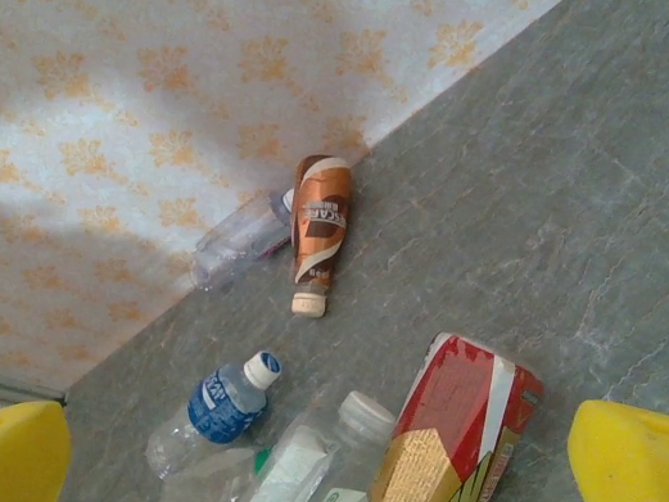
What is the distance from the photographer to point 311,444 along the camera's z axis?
34.0cm

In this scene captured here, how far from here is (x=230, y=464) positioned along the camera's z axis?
0.439 metres

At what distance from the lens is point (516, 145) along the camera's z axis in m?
0.440

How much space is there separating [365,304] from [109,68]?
0.326 metres

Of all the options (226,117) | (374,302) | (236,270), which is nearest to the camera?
(374,302)

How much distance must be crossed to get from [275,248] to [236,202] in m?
0.074

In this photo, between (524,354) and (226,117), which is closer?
(524,354)

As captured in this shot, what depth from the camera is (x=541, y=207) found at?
399mm

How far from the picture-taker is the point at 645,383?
0.306m

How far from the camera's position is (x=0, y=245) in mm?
596

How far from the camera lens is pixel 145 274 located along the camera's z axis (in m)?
0.675

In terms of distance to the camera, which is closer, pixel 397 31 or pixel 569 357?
pixel 569 357

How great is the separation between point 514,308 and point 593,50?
236mm

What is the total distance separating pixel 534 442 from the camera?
332 millimetres

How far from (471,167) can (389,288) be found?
134mm

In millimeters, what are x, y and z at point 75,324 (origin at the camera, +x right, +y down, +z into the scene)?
(-387, 109, 734)

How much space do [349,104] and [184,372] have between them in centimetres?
38.2

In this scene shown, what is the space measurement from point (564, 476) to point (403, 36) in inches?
15.36

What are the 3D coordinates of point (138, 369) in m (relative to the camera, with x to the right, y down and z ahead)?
(-0.279, 0.167, 0.706)

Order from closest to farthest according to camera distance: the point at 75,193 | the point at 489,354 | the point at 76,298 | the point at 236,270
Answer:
the point at 489,354 → the point at 75,193 → the point at 236,270 → the point at 76,298

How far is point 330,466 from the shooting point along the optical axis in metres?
0.334

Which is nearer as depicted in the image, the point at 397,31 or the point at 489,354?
the point at 489,354

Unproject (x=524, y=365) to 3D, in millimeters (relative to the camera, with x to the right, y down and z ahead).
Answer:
(133, 80, 358)
